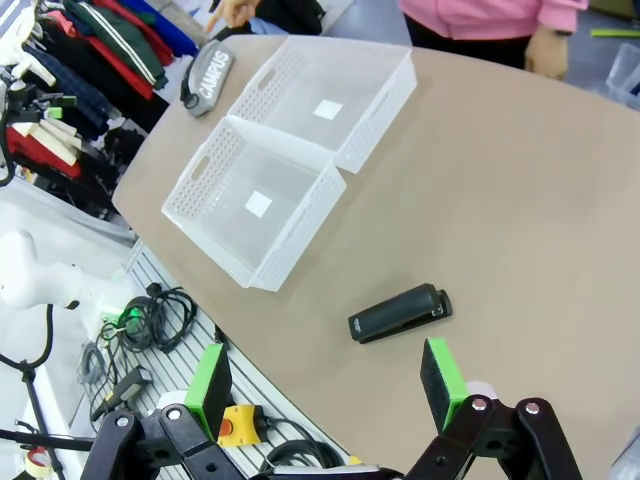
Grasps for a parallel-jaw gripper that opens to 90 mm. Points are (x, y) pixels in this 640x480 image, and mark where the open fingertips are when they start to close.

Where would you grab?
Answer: [[394, 284], [410, 345]]

